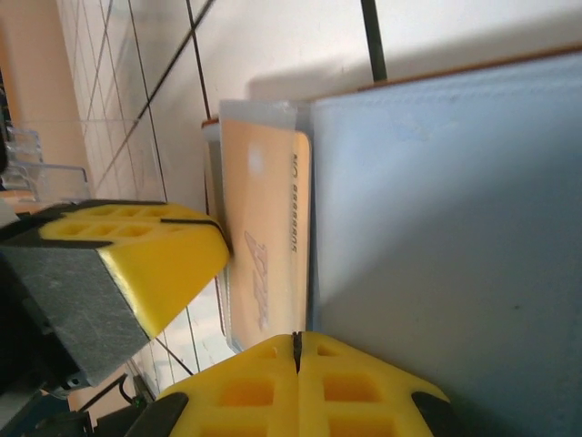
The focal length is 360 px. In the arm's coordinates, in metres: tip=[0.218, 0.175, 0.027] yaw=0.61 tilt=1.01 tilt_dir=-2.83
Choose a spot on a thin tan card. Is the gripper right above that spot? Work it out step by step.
Thin tan card: at (267, 159)
Spot straight below the gripper: (351, 333)
Offset right in the image ≈ -0.017 m
Offset up in the image ≈ 0.049 m
Image right, in the arm's axes = (cos(yaw), sin(yaw)) = (cos(0.61), sin(0.61)) = (0.820, 0.573)
Image up, in the arm's axes = (-sin(yaw), cos(yaw)) = (-0.573, 0.820)
Move = offset right * image right + offset up * image up = -0.017 * (0.820, 0.573) + 0.049 * (-0.573, 0.820) = (-0.042, 0.030) m
Goal = tip + move = (0.218, 0.175) + (-0.042, 0.030) = (0.176, 0.205) m
Length of the move = sqrt((-0.042)^2 + 0.030^2) = 0.052 m
Lined up (within 0.02 m)? 0.052 >= 0.02, so no
